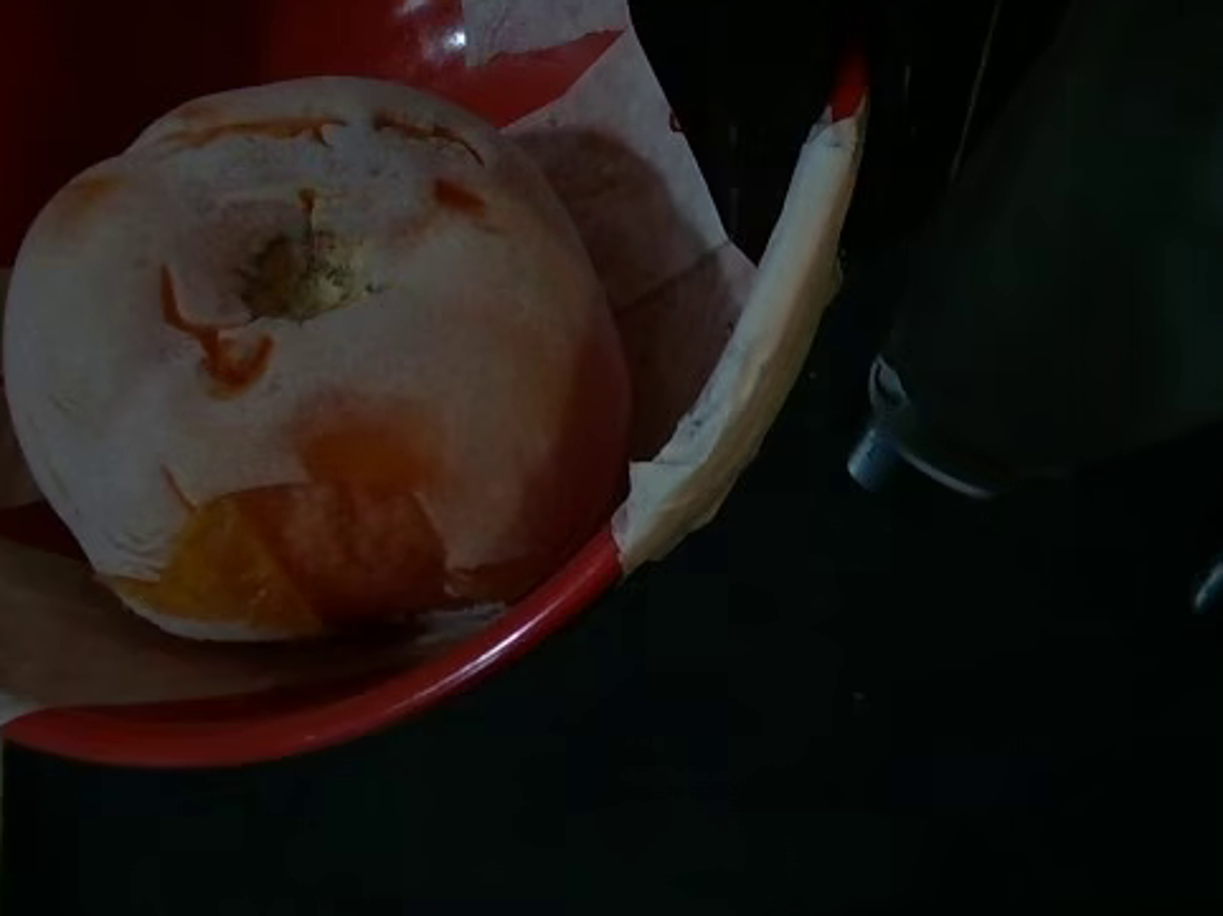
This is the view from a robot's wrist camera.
What's the depth of the pale orange-streaked fruit at (313, 356) in this frame?
[a] 56 mm [b] 94 mm
[b]
Determine the physical width of the pale orange-streaked fruit at (313, 356).
[a] 128 mm [b] 588 mm [c] 60 mm [d] 274 mm
[c]
